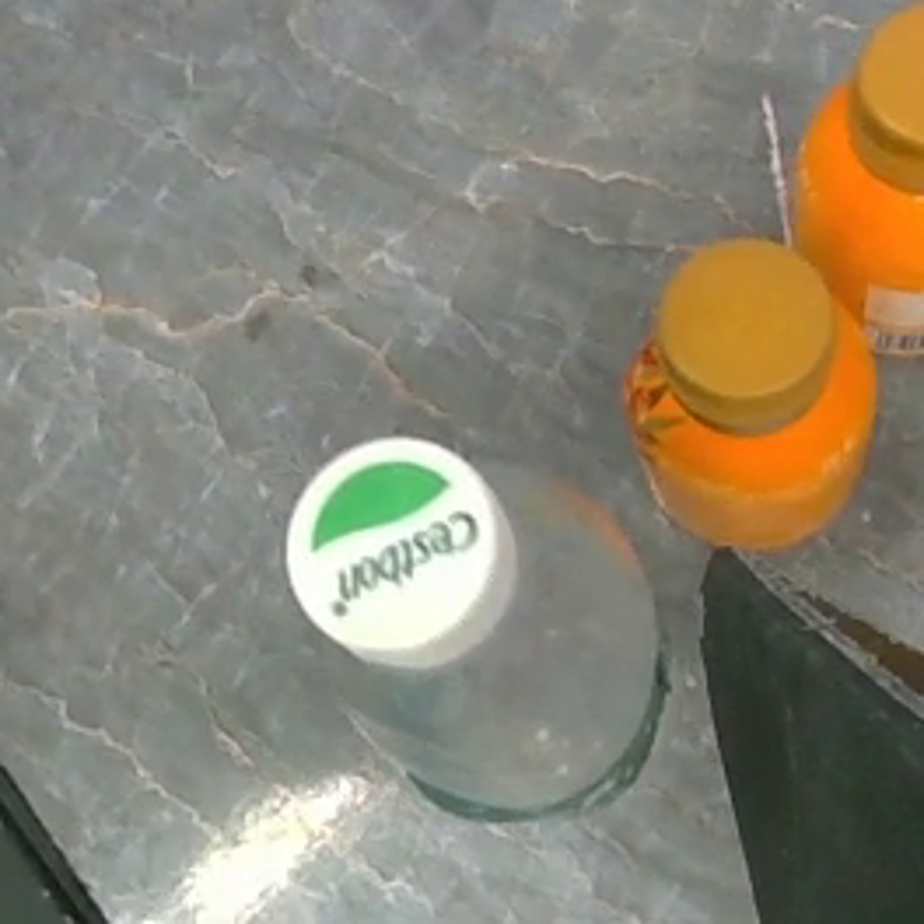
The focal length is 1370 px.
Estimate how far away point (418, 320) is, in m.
0.456
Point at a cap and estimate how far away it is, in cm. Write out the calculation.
Location: (397, 533)
Endpoints: (310, 483), (495, 622)
Span in the image = sqrt((495 - 310)^2 + (622 - 483)^2) = 231 px
Actual span ≈ 3.3 cm
Depth = focal length * actual span / span in the image = 1370 * 3.3 / 231 = 19.6 cm
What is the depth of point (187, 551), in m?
0.453
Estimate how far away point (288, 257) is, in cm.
47.6
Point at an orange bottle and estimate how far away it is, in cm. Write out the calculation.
Location: (757, 376)
Endpoints: (628, 395), (873, 395)
Span in the image = 873 - 628 = 245 px
Actual span ≈ 5.9 cm
Depth = focal length * actual span / span in the image = 1370 * 5.9 / 245 = 33.0 cm
